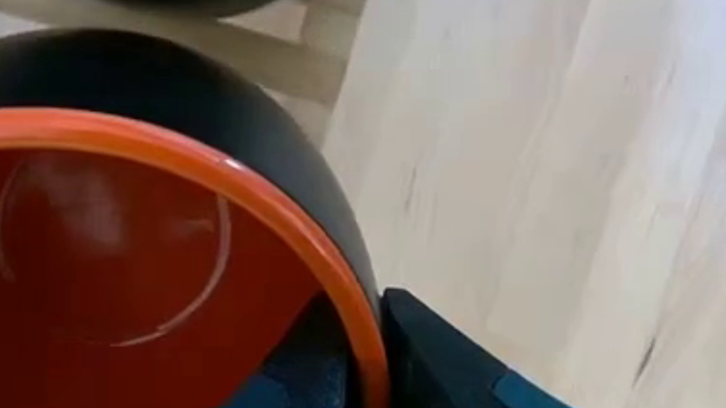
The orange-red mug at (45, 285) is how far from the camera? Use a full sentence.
From the lens, the orange-red mug at (45, 285) is about 14.4 centimetres away.
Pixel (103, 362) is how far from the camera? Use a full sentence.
From the lens, pixel (103, 362) is about 14.4 centimetres away.
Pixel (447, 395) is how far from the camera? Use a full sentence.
From the lens, pixel (447, 395) is about 6.9 centimetres away.
